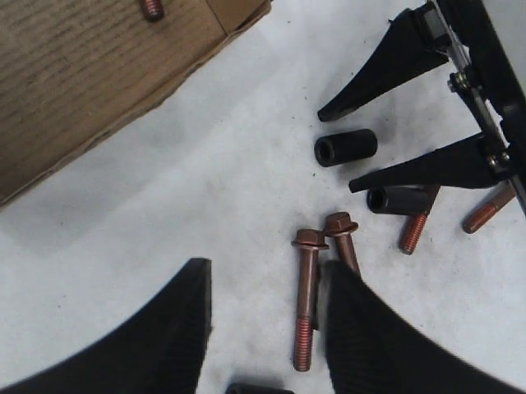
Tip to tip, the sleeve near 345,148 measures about 0.038 metres.
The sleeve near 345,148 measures 0.017 metres across.
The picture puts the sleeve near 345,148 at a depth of 0.224 metres.
